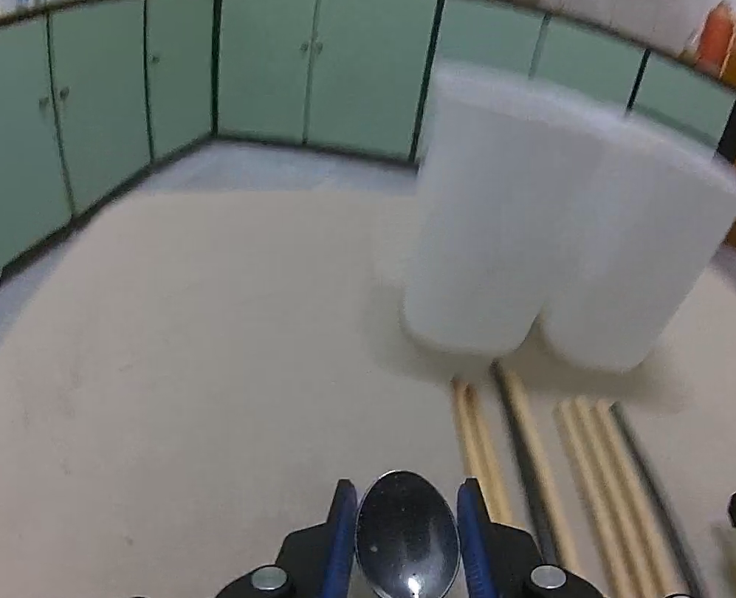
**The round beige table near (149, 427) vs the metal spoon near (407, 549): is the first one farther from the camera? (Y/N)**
Y

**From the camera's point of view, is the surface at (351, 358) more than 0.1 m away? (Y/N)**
Y

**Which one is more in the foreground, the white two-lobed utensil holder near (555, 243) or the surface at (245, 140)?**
The white two-lobed utensil holder near (555, 243)

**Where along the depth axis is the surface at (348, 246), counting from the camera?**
About 0.281 m

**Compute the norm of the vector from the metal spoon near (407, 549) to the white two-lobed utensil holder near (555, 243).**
About 0.137 m

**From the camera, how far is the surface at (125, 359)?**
About 0.191 m

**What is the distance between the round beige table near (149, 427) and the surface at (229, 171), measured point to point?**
About 1.678 m

